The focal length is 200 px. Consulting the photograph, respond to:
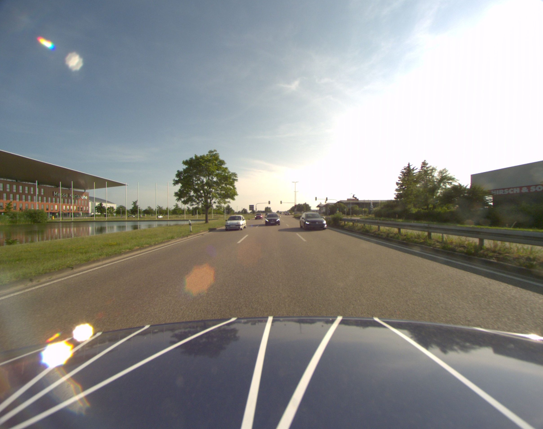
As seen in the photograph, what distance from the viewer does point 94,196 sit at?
2507 inches

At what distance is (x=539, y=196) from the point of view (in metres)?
30.1

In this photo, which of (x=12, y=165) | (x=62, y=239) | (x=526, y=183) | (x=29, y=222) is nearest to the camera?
(x=62, y=239)

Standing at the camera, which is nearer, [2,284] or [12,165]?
[2,284]

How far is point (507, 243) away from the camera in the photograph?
17.4 feet

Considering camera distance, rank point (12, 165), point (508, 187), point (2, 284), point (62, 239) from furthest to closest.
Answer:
1. point (12, 165)
2. point (508, 187)
3. point (62, 239)
4. point (2, 284)

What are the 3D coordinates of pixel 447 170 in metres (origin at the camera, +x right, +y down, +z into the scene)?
(33.48, -8.37, 39.18)

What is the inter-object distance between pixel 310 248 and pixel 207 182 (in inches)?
1070

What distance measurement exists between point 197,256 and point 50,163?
110 m

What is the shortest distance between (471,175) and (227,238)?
50440 millimetres

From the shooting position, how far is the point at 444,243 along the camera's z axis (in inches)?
289

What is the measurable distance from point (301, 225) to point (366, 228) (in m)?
6.11

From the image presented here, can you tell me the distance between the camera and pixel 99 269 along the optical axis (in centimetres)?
677

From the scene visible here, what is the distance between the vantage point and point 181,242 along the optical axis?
12.5 meters

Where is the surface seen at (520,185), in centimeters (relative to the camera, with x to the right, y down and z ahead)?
(3894, -455, 3231)

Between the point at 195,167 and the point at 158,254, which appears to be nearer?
the point at 158,254

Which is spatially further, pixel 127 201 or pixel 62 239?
pixel 127 201

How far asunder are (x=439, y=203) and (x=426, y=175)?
5837mm

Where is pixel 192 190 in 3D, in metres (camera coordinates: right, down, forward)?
(-12.43, -3.76, 32.00)

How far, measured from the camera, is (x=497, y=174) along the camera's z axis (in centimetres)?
3557

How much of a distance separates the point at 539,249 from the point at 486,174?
47.1 meters

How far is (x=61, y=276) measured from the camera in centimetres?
561

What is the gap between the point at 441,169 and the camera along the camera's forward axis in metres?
39.2
